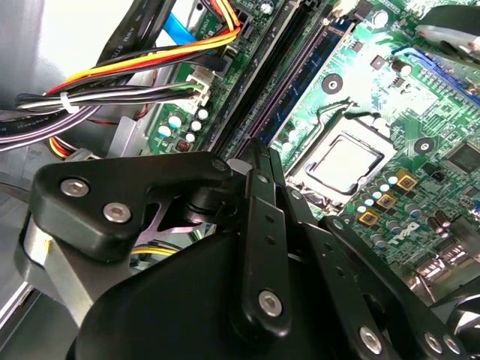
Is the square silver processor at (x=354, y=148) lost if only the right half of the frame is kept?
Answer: no
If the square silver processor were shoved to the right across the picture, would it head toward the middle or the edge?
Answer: the edge
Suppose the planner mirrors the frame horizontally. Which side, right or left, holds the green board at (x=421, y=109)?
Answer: left
